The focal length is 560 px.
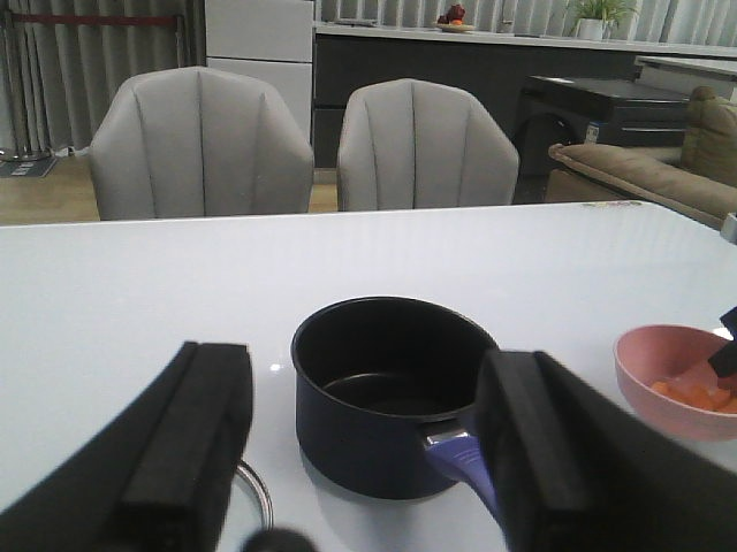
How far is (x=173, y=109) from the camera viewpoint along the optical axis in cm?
127.2

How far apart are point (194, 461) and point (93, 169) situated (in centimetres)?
121.9

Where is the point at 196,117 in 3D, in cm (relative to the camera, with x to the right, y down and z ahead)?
(-39.9, -30.6, 130.6)

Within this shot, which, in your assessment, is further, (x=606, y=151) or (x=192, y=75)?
(x=606, y=151)

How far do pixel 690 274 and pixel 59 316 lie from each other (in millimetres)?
836

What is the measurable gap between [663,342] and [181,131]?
3.553 feet

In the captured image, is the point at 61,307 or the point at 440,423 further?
the point at 61,307

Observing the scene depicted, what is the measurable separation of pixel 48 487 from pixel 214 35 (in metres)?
3.069

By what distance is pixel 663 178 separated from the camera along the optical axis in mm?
1578

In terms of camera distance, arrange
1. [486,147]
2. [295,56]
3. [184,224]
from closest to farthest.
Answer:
[184,224], [486,147], [295,56]

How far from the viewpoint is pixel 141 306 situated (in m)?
0.646

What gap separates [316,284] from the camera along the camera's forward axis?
0.723 m

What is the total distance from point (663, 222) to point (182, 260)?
0.843 m

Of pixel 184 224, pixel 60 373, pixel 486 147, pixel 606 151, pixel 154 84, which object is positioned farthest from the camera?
pixel 606 151

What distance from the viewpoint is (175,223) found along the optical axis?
0.876m

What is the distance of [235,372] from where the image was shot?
9.5cm

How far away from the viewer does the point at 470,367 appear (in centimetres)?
48.2

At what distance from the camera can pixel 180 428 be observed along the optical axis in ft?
0.268

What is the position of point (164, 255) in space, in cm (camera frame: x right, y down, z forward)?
(-27.8, 0.7, 76.8)

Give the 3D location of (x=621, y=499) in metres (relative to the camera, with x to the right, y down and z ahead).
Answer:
(0.033, 0.033, 0.075)

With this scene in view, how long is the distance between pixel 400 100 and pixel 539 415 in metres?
1.395

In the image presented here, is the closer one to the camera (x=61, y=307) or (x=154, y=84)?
(x=61, y=307)

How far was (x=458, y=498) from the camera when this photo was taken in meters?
0.424
